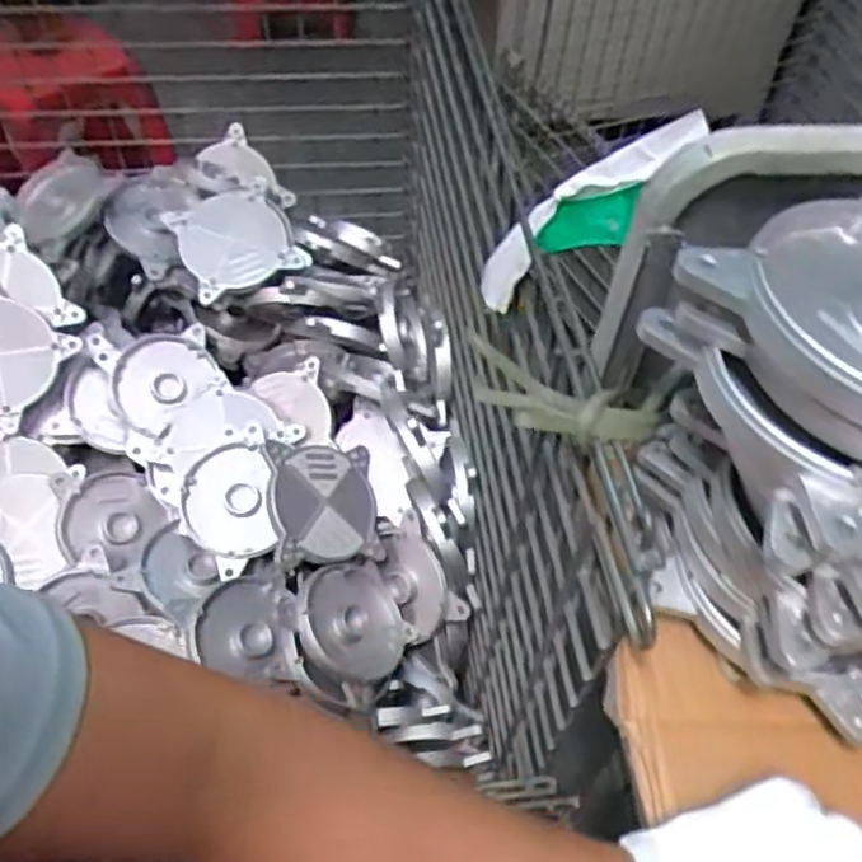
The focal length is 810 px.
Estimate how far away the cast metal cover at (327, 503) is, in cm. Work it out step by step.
Edge pixels: (318, 444), (318, 564)
Physical size ≈ 14.3 cm
Apparent size = 564 − 444 = 120 px
Depth = focal length × physical size / apparent size = 810 × 14.3 / 120 = 96.5 cm
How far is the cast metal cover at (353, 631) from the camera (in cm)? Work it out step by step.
Edge pixels: (354, 563), (354, 684)
Physical size ≈ 13.7 cm
Apparent size = 684 − 563 = 121 px
Depth = focal length × physical size / apparent size = 810 × 13.7 / 121 = 91.7 cm
